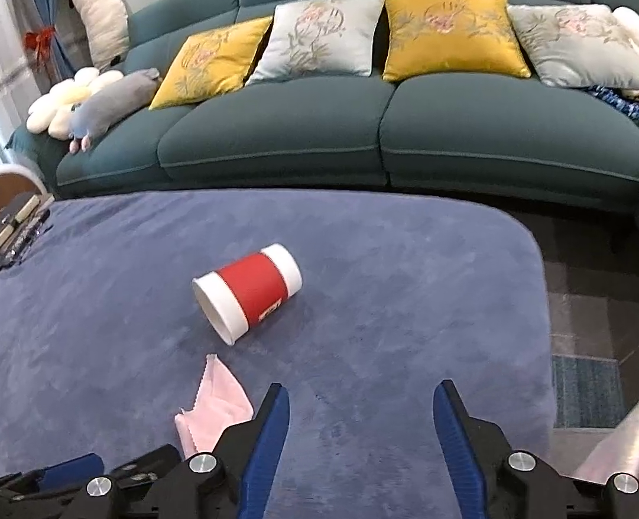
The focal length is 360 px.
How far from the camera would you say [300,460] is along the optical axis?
0.237m

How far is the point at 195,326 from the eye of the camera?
35.6 centimetres

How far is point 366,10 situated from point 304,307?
1150mm

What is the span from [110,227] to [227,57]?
0.926 metres

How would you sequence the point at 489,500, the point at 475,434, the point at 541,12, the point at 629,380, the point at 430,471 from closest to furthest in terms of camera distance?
the point at 489,500, the point at 475,434, the point at 430,471, the point at 629,380, the point at 541,12

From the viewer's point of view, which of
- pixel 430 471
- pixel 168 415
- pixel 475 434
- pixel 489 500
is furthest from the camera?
pixel 168 415

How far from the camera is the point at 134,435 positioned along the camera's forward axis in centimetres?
27.3

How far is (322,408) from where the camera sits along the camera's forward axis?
266 mm

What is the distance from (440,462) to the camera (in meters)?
0.215

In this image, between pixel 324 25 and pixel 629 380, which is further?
pixel 324 25

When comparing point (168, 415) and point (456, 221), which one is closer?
point (168, 415)

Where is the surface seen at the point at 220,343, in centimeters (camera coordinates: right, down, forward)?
(-9.5, 7.7, 33.2)

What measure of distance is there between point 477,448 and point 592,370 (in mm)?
806

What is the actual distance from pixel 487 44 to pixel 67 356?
3.911 ft

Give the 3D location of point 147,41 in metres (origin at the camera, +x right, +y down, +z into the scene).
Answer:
(-0.912, -1.145, 1.501)

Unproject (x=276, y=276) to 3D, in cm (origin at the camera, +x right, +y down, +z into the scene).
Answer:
(-3.8, 1.5, 32.3)

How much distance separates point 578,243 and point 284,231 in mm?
929

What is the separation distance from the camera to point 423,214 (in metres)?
0.418

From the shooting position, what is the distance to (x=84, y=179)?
1218 millimetres

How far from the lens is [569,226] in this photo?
3.119ft

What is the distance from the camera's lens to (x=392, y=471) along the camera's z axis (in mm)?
218

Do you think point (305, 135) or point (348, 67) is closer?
point (305, 135)

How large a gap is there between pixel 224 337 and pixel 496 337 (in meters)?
0.245
